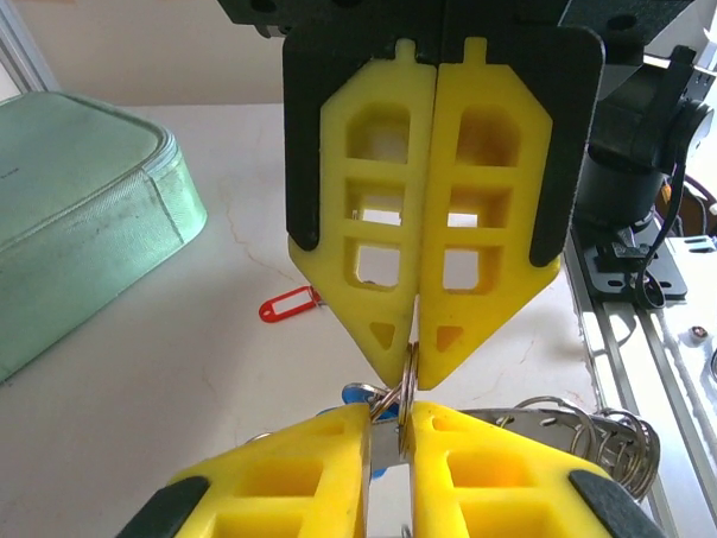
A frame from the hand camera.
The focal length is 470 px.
Query: Of the two upright gridlines in a rule-of-thirds overlay, which one, right or left, is more distant from the green case located at (101, 202)?
Result: right
Query: Pushing the green case located at (101, 202) leftward: does that bring it nearer the image centre?
Result: no
